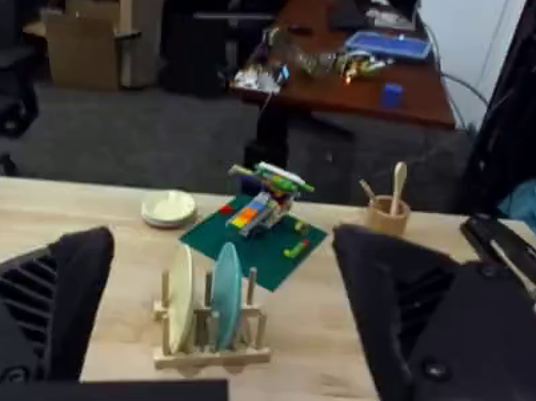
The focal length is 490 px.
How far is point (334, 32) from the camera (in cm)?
210.0
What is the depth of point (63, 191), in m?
0.784
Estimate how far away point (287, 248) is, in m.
0.700
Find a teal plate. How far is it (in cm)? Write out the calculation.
Location: (228, 267)
Edge pixels: (226, 243), (226, 348)
Span in pixels = 348 - 243 = 105 px
Physical span ≈ 11.4 cm
Depth = focal length × physical span / span in pixels = 490 × 11.4 / 105 = 53.2 cm
